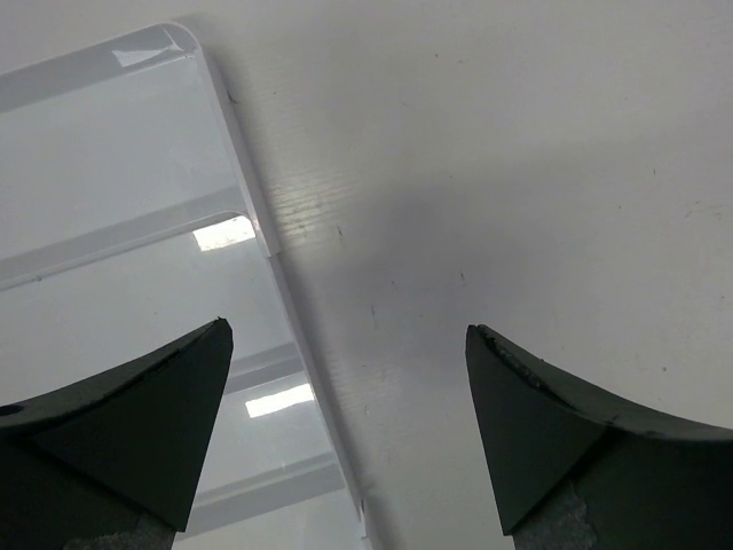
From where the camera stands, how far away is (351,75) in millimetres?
279

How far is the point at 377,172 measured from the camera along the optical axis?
0.942 ft

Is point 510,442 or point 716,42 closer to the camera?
point 510,442

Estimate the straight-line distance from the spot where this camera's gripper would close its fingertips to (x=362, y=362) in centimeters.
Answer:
15.8

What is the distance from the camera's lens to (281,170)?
0.284m

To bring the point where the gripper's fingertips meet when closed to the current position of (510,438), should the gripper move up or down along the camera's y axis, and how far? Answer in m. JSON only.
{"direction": "down", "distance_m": 0.021}

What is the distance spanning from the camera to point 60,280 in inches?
11.10

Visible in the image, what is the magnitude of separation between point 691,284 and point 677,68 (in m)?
0.145

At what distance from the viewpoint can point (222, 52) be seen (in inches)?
10.77

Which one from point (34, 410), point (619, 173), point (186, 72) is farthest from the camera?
point (619, 173)

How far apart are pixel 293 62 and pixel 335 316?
0.533ft

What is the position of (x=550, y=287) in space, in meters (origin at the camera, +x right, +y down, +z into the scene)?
(0.126, 0.006, 0.303)

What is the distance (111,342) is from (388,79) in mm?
244

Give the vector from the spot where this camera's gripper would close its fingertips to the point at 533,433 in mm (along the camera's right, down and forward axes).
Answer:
(41, 15, -57)

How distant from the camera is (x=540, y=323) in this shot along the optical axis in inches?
12.06

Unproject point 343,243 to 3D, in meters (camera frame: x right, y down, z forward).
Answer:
(-0.014, -0.022, 0.292)

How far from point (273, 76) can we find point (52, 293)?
19.7 centimetres

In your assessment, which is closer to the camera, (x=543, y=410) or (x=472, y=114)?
(x=543, y=410)

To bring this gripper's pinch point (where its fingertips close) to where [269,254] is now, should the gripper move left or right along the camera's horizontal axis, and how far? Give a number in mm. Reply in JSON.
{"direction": "left", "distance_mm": 53}

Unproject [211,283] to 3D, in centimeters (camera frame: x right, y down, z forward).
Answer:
(-9.9, 0.4, 28.8)

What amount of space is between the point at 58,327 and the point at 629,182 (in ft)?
1.267

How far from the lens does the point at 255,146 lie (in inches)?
11.06

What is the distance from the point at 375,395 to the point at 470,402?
67 mm

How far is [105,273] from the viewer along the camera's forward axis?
0.283 meters

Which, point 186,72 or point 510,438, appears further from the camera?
point 186,72

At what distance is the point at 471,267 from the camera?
0.980ft

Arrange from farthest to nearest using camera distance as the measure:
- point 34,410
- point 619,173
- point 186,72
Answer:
point 619,173, point 186,72, point 34,410
